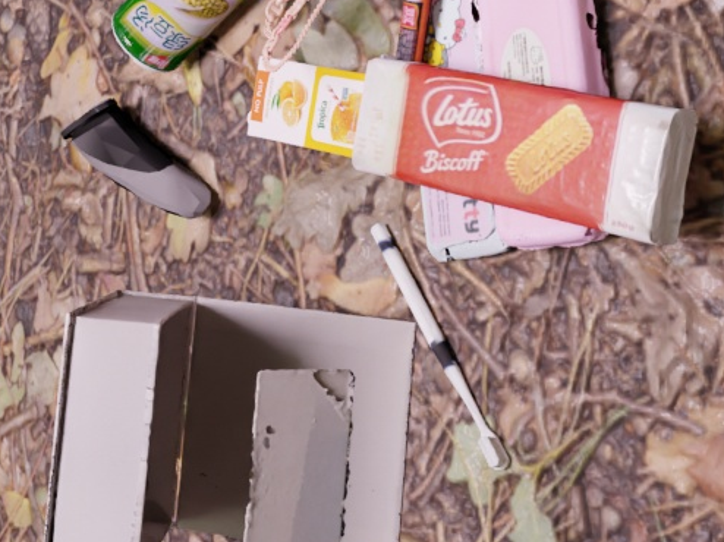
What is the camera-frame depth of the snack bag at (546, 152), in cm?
80.4
